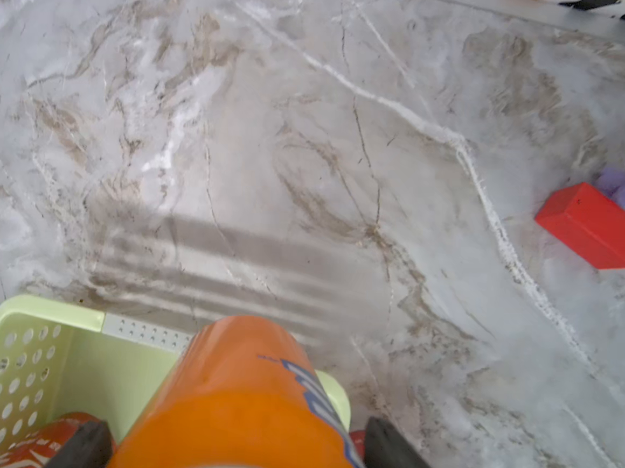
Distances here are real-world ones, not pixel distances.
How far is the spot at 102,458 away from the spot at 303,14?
33.5 centimetres
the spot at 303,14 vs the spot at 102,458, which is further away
the spot at 303,14
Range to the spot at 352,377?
28.9 centimetres
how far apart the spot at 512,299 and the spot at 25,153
41.0 centimetres
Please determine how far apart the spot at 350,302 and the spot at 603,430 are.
19.7 centimetres
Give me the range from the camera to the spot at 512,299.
31.6 centimetres
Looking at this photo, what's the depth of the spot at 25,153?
26.6 centimetres
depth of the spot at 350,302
29.6 centimetres
